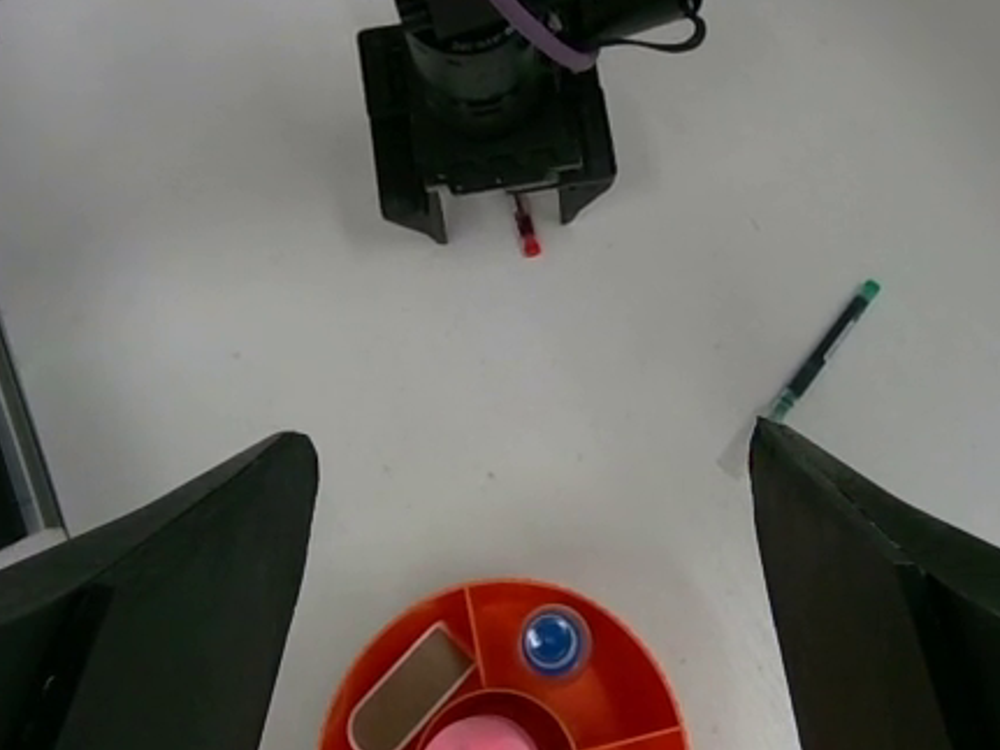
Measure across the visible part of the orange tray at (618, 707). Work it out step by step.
Actual size ≈ 14.6 cm
Opposite edges: (323, 730), (683, 730)
Apparent size = 683 - 323 = 360 px
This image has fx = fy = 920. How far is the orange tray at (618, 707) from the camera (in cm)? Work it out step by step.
Distance = focal length × actual size / apparent size = 920 × 14.6 / 360 = 37.3 cm
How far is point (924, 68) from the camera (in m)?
0.59
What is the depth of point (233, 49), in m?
0.61
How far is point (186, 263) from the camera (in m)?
0.55
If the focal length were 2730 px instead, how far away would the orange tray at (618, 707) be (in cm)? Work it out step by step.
Distance = focal length × actual size / apparent size = 2730 × 14.6 / 360 = 110.7 cm
